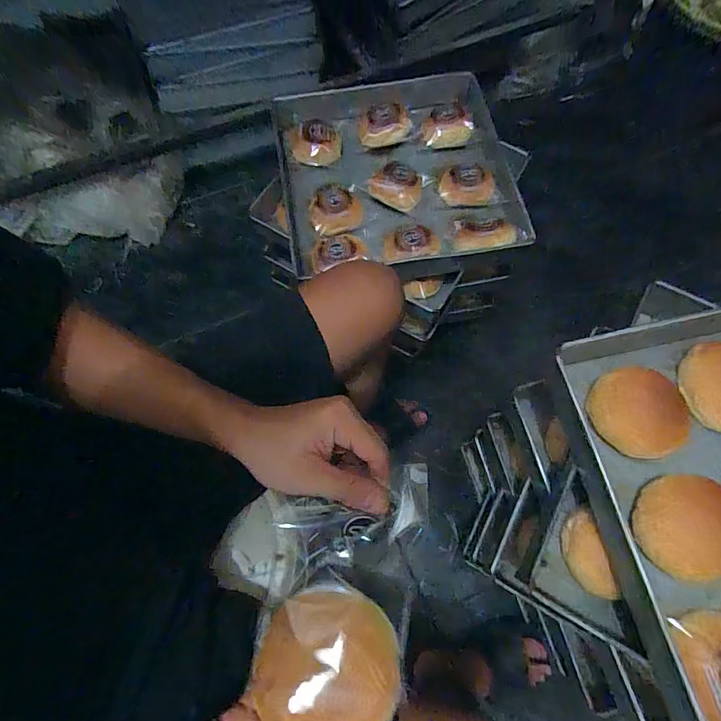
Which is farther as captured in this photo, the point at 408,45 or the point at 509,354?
the point at 408,45

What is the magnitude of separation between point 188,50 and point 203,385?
1.038 m

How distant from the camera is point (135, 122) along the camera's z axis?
109.0 centimetres

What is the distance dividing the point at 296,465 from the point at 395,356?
69.1 cm

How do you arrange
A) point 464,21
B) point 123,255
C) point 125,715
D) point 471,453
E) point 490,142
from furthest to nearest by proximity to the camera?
point 123,255 → point 464,21 → point 471,453 → point 490,142 → point 125,715

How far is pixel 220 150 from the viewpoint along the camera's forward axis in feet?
3.748

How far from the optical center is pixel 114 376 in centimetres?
35.5

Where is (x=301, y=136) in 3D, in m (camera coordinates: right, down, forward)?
(-0.109, -0.417, 0.807)

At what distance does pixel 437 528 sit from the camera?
86.8cm

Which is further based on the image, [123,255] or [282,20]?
[123,255]

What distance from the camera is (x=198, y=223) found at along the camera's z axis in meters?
1.159

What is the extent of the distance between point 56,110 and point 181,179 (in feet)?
0.992

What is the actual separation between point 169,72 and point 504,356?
3.444 ft

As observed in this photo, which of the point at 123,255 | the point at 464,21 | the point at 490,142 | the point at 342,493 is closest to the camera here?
the point at 342,493

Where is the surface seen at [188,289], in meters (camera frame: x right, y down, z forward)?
(-0.451, -0.187, 1.138)

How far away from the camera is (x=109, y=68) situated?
3.519ft

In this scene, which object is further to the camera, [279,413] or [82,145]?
[82,145]

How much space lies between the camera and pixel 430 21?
1000mm

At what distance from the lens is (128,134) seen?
1107 mm

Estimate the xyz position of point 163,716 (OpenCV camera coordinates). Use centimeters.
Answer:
(-18.4, 33.5, 39.6)

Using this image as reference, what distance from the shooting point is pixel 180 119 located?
3.726 ft

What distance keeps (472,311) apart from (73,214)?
3.350 feet

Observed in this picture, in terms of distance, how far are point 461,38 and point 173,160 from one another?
786 mm
